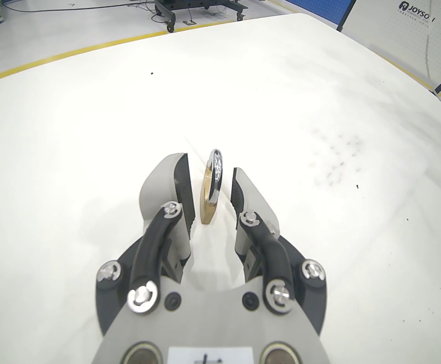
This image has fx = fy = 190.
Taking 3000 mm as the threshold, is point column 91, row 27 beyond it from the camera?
Nope
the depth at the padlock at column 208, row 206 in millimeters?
130 mm
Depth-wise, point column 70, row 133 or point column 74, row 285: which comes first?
Point column 74, row 285
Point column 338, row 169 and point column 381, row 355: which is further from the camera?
Point column 338, row 169
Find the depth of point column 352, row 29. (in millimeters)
2273 mm
